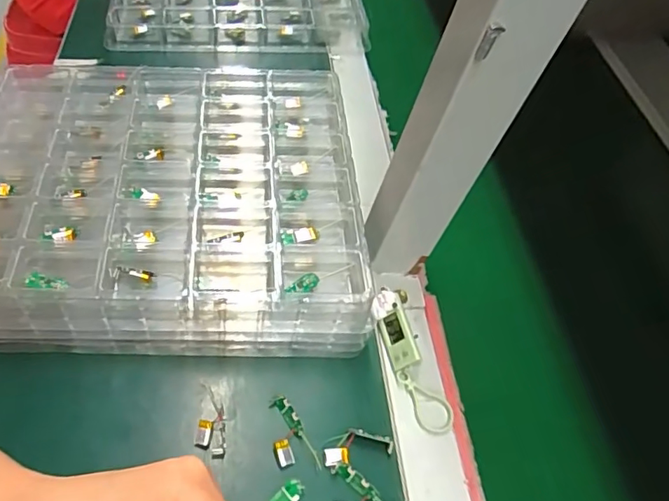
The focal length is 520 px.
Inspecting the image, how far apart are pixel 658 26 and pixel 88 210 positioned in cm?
70.9

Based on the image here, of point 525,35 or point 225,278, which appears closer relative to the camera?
point 525,35

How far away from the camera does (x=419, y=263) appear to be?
0.421 meters

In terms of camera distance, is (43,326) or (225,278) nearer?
(43,326)

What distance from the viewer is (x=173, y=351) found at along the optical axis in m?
0.352

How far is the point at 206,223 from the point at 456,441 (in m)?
0.225

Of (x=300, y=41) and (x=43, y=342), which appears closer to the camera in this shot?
(x=43, y=342)

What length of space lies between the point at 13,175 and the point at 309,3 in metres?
0.403

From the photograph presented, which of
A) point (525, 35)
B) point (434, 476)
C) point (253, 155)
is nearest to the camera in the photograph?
point (525, 35)

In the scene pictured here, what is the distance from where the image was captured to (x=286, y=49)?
57.8 cm

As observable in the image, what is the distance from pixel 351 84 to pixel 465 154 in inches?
10.58

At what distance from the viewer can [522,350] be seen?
1032mm

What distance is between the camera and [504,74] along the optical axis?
28.0 cm

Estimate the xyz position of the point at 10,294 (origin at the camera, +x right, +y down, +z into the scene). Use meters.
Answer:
(-0.202, 0.028, 0.292)

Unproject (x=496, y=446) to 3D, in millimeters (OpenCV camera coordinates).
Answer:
(274, 349, 1002)

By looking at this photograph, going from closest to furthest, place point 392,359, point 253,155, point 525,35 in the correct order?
point 525,35 → point 392,359 → point 253,155

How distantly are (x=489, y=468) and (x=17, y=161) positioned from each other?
935mm

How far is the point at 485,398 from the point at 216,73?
32.84 inches

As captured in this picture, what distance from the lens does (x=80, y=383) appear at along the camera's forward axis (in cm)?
33.2

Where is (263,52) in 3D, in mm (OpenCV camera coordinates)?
(-83, -223, 573)

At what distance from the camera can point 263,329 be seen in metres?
0.343

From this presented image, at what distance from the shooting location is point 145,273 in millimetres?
331

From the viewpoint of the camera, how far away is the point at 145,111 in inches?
16.43
